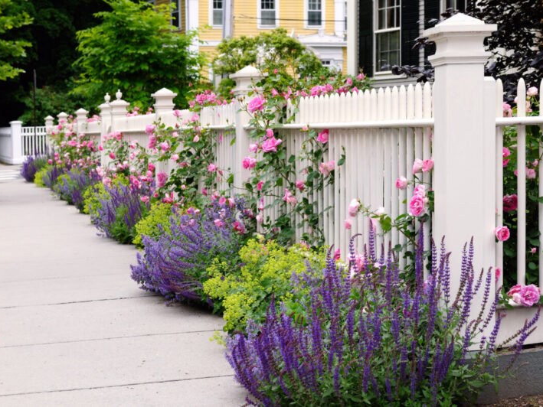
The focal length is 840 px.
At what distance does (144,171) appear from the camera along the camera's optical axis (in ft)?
36.2

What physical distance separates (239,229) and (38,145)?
81.9 feet

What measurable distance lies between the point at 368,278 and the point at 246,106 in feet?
10.4

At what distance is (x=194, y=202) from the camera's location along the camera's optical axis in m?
8.53

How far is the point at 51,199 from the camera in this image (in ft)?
51.7

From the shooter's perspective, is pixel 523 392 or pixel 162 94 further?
pixel 162 94

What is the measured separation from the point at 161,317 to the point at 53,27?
1389 inches

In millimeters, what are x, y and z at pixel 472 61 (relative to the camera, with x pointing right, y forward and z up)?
(951, 4002, 673)

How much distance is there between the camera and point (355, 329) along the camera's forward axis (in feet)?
12.1

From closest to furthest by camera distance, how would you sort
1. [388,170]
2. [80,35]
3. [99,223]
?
[388,170] → [99,223] → [80,35]

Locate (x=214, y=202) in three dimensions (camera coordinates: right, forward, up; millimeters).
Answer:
(-516, 7581, 10)

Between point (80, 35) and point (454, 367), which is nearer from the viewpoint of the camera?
point (454, 367)

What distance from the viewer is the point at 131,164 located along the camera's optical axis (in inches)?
472

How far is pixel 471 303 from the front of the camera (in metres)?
4.03

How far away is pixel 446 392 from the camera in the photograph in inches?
145

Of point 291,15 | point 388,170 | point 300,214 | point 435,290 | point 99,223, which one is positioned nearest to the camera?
point 435,290

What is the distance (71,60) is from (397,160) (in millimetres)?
36561

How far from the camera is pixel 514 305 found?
4.24 meters

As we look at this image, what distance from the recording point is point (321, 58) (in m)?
34.7

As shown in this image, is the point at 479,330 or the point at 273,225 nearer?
the point at 479,330

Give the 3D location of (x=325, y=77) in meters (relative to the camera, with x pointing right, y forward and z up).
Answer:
(0.78, 12.10, 1.80)

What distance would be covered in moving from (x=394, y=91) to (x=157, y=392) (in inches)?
81.2

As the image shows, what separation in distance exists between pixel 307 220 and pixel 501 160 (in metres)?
2.08
